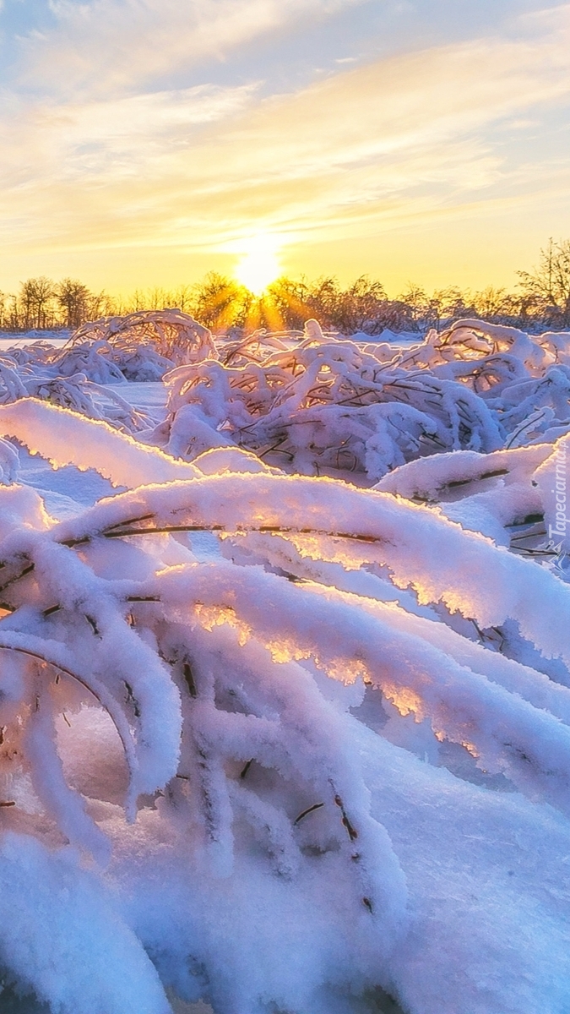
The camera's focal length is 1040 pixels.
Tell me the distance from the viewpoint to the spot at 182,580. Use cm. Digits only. 161
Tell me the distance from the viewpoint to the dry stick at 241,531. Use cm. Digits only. 163
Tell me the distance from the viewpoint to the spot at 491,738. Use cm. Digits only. 145
